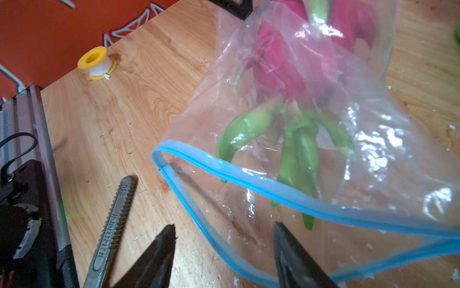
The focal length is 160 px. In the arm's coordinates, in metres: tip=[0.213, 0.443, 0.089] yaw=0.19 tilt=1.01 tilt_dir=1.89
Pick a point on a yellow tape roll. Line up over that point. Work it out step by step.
Yellow tape roll: at (97, 63)
Going straight down, the gripper lands at: (240, 236)
Error right in the image ≈ -0.248 m
Error up in the image ≈ 0.256 m
Image right, in the arm's axes = (cos(yaw), sin(yaw)) = (cos(0.19), sin(0.19)) = (0.982, 0.189)
Image up, in the arm's axes = (-sin(yaw), cos(yaw)) = (-0.189, 0.982)
Move = error right · image right + error up · image up = -0.248 · (0.982, 0.189) + 0.256 · (-0.189, 0.982) = (-0.292, 0.205) m
New position = tip + move = (0.213, 0.443) + (-0.292, 0.205) = (-0.079, 0.648) m
Distance to move = √((-0.292)² + 0.205²) = 0.357 m
Lined up before the move (within 0.02 m)? 0.357 ≥ 0.02, so no
